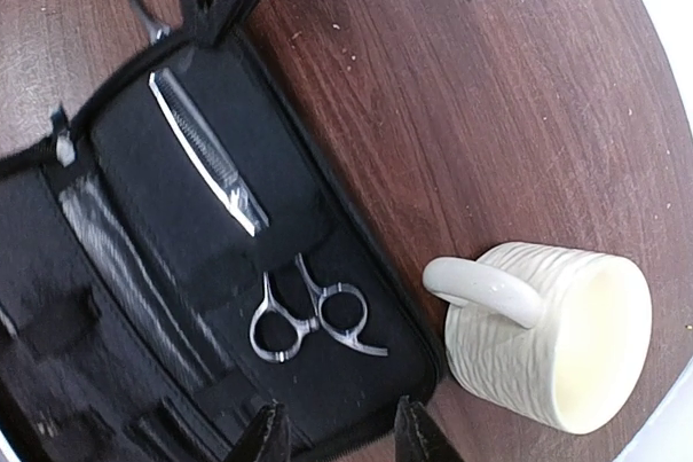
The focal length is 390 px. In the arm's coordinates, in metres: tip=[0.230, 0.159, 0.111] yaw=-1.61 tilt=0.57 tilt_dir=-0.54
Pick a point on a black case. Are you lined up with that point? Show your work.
Black case: at (113, 281)
Going straight down, the gripper lands at: (286, 342)
Gap right in the image ≈ -0.082 m
Gap up in the image ≈ 0.030 m
Image right, in the arm's axes = (cos(yaw), sin(yaw)) = (cos(-1.61), sin(-1.61)) = (-0.039, -0.999)
Image up, in the arm's axes = (-sin(yaw), cos(yaw)) = (0.999, -0.039)
Move = gap right · image right + gap up · image up = -0.082 · (-0.039, -0.999) + 0.030 · (0.999, -0.039) = (0.033, 0.081) m
Goal = tip + move = (0.230, 0.159) + (0.033, 0.081) = (0.263, 0.240) m
Distance to move = √(0.033² + 0.081²) = 0.087 m
Lined up (within 0.02 m)? 0.087 ≥ 0.02, so no
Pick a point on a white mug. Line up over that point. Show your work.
White mug: at (549, 323)
Going straight down, the gripper lands at: (286, 342)
Gap right in the image ≈ 0.099 m
Gap up in the image ≈ 0.011 m
Image right, in the arm's axes = (cos(yaw), sin(yaw)) = (cos(-1.61), sin(-1.61)) = (-0.039, -0.999)
Image up, in the arm's axes = (-sin(yaw), cos(yaw)) = (0.999, -0.039)
Move = gap right · image right + gap up · image up = 0.099 · (-0.039, -0.999) + 0.011 · (0.999, -0.039) = (0.007, -0.099) m
Goal = tip + move = (0.230, 0.159) + (0.007, -0.099) = (0.237, 0.060) m
Distance to move = √(0.007² + (-0.099)²) = 0.099 m
Lined up to begin with (within 0.02 m)? 0.099 ≥ 0.02, so no
